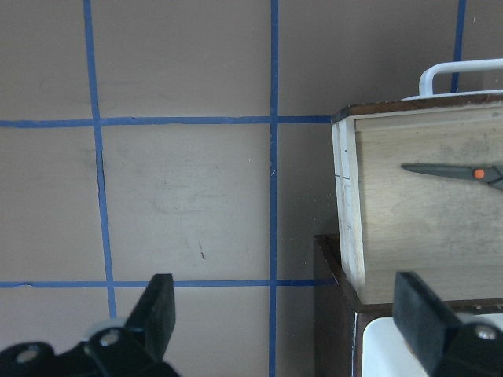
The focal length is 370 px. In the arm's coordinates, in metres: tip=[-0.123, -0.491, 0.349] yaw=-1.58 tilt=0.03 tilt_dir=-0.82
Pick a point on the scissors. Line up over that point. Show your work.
Scissors: at (490, 174)
Where the gripper would land: (266, 168)
Error right in the picture ~ 0.232 m
Error up in the picture ~ 0.006 m
Picture right, in the arm's axes = (cos(yaw), sin(yaw)) = (cos(-1.58), sin(-1.58)) = (-0.009, -1.000)
Picture up, in the arm's axes = (-sin(yaw), cos(yaw)) = (1.000, -0.009)
Move = error right * picture right + error up * picture up = 0.232 * (-0.009, -1.000) + 0.006 * (1.000, -0.009) = (0.004, -0.232) m
New position = tip + move = (-0.123, -0.491) + (0.004, -0.232) = (-0.119, -0.723) m
Length of the move = sqrt(0.004**2 + (-0.232)**2) = 0.232 m
Already lined up (within 0.02 m)? 0.232 >= 0.02, so no
